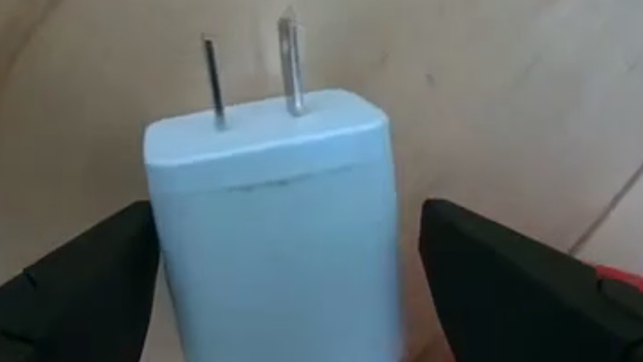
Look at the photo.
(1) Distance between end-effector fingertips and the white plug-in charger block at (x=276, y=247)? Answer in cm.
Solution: 2 cm
